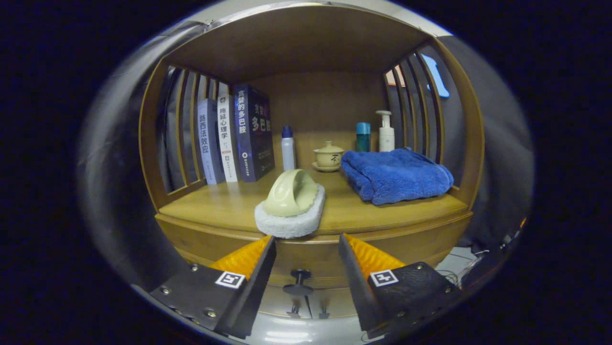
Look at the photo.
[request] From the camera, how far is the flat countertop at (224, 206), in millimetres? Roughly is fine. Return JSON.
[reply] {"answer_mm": 215}
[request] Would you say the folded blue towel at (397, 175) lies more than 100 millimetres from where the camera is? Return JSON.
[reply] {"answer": true}
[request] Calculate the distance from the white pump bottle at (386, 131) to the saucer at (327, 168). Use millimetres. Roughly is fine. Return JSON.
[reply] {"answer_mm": 209}
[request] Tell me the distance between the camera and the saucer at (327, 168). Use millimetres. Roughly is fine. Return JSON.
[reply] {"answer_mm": 379}
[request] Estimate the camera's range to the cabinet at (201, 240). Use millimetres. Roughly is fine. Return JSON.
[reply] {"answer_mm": 160}
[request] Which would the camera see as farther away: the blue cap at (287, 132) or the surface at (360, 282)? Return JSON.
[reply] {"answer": "blue cap at (287, 132)"}
